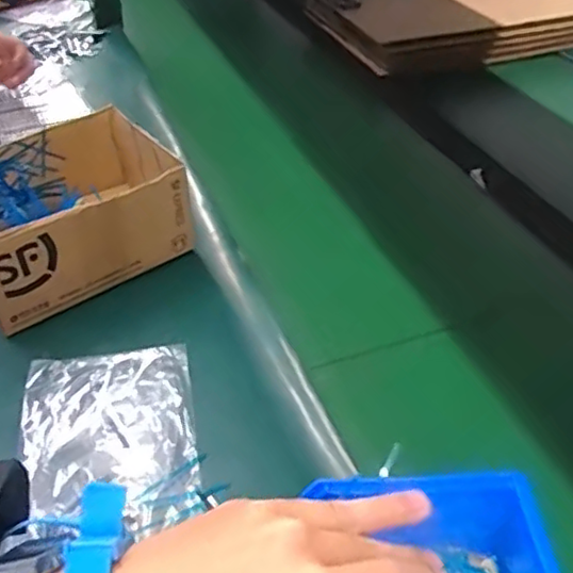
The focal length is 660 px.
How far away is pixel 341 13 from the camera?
0.998 metres

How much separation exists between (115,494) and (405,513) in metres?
0.144

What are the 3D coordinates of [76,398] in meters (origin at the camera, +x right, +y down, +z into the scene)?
(-0.166, 0.086, 0.518)

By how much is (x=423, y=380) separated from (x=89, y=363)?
275 mm

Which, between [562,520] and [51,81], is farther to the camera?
[51,81]

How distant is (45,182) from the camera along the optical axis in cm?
65.9

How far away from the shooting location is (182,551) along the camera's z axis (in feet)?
0.952

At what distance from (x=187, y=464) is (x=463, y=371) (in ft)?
0.782

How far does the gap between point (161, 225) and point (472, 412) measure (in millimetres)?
309

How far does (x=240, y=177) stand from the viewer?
98.3 centimetres

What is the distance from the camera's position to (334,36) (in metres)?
0.981

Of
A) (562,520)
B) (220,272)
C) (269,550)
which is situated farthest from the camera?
(220,272)

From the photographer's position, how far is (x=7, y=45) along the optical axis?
32.85 inches

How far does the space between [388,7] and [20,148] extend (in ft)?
2.151

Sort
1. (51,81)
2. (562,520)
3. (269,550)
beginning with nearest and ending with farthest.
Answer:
1. (269,550)
2. (562,520)
3. (51,81)

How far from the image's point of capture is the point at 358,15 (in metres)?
0.989

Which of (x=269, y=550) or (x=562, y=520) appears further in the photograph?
(x=562, y=520)

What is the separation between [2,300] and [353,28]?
673mm

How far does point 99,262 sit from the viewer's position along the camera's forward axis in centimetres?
58.1

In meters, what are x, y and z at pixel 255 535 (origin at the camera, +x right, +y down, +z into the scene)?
(-0.015, 0.104, 0.293)

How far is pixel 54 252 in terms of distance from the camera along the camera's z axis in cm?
54.6

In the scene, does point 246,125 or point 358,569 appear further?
point 246,125

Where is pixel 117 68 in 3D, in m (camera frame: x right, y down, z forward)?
(-0.265, -0.343, 0.987)
